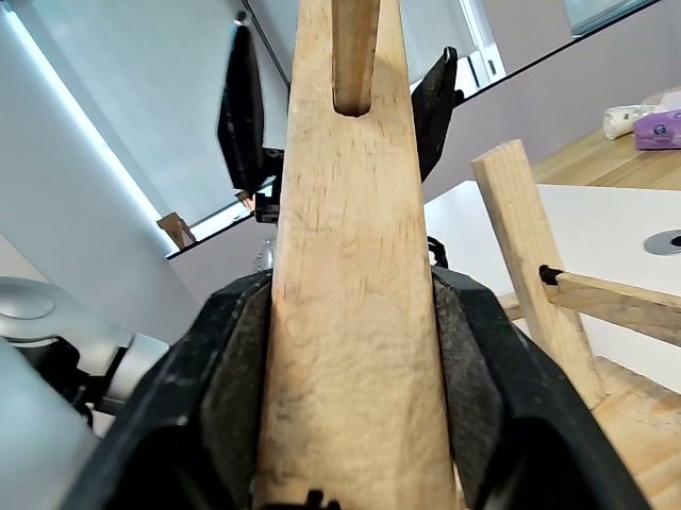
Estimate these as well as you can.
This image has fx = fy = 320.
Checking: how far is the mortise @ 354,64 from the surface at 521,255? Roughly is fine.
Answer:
Approximately 0.20 metres.
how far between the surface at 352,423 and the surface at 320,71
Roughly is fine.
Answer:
Approximately 0.11 metres.
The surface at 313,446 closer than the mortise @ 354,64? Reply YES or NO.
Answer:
YES.
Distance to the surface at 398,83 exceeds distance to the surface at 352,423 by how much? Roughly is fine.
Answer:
Approximately 0.04 metres.
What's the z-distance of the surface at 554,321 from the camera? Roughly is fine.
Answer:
Approximately 0.25 metres.
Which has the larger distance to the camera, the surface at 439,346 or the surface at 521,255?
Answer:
The surface at 521,255.
